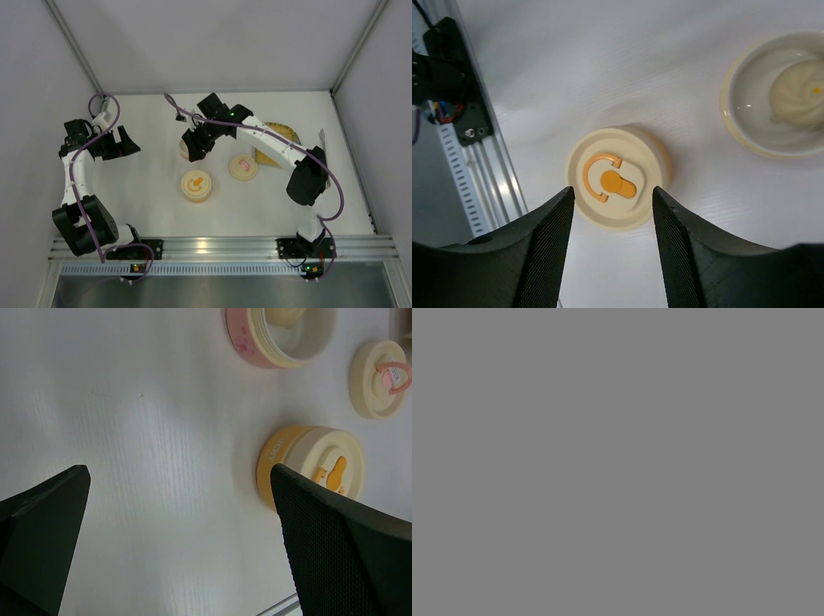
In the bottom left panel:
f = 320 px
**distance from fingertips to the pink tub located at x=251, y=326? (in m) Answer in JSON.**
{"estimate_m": 0.209}

